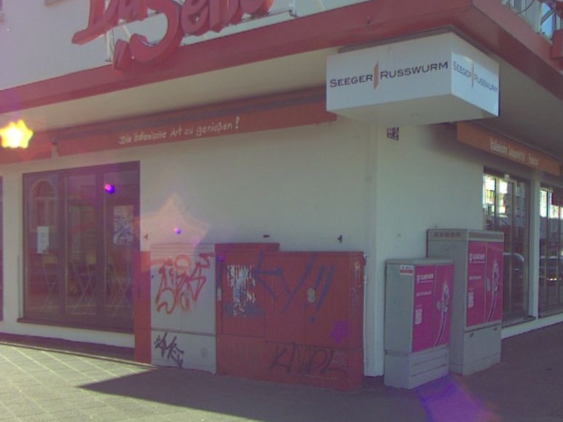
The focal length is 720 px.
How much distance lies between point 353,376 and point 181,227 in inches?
129

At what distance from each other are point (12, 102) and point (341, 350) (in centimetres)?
524

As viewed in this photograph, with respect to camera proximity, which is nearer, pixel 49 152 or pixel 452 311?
pixel 452 311

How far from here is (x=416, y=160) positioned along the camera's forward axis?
28.5 feet

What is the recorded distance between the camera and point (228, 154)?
9.18 meters

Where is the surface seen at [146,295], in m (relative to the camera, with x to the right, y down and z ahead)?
(-1.82, 1.09, 9.52)

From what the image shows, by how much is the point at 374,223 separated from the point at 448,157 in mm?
2120

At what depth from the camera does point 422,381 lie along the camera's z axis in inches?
312

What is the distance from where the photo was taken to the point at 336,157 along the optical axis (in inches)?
325

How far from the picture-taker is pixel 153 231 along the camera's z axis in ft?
32.4

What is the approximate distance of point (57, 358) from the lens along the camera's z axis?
9.60 meters

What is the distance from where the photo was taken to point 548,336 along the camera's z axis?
12.3 meters

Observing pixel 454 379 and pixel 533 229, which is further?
pixel 533 229

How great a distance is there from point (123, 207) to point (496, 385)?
567 centimetres

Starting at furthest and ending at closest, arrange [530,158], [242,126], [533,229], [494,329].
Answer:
[533,229], [530,158], [494,329], [242,126]

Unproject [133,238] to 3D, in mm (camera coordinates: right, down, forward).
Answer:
(-2134, 382, 10231)

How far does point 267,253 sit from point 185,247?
1304 mm

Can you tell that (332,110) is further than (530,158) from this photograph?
No

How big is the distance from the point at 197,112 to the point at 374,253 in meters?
2.84

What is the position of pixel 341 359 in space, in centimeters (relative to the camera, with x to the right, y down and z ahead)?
(65, 155, 771)

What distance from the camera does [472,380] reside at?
318 inches

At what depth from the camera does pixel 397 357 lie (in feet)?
25.9

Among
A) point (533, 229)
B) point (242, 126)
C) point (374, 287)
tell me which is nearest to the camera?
point (374, 287)
